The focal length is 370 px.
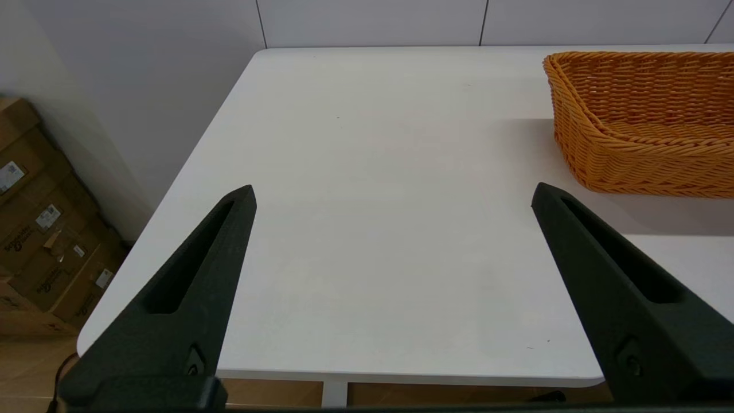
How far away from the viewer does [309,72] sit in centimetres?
60.7

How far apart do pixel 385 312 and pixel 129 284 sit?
221 millimetres

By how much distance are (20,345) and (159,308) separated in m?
1.364

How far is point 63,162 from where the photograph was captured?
943mm

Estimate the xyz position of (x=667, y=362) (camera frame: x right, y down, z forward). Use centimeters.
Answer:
(5.5, 2.8, 6.8)

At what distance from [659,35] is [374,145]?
623 millimetres

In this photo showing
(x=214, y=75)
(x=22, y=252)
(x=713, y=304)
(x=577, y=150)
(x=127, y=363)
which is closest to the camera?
(x=127, y=363)

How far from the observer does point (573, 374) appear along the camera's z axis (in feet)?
0.866

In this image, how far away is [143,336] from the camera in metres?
0.066

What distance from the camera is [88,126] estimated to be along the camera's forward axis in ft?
2.834

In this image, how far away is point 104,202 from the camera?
3.478 feet

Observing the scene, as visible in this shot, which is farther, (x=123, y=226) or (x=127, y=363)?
(x=123, y=226)

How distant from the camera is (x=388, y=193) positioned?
400mm

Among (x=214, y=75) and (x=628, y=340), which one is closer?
(x=628, y=340)

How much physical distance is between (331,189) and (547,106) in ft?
1.133

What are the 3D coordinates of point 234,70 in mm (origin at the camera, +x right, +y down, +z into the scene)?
(-269, -275, 720)

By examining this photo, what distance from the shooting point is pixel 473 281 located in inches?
12.57

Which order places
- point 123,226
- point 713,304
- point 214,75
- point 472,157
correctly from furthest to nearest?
point 123,226, point 214,75, point 472,157, point 713,304

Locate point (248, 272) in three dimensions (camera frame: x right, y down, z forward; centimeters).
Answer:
(-11.0, 5.4, 32.8)

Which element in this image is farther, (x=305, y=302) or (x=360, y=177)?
(x=360, y=177)

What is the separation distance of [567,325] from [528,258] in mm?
67

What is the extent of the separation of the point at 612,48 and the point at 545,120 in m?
0.315

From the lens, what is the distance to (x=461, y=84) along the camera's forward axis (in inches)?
22.69
